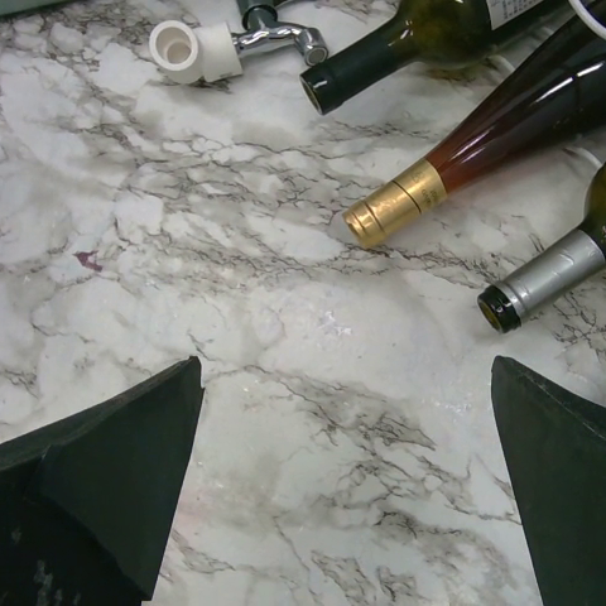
<question>Suppose the picture is spun 180°: on which side of the white cap at 187,53 does the wine bottle at 448,34 land, right or left?</question>
<answer>Left.</answer>
<question>If the white cap at 187,53 were packed so it is in the same image column as the wine bottle at 448,34, would that mean pushing it left?</question>
<answer>No.</answer>
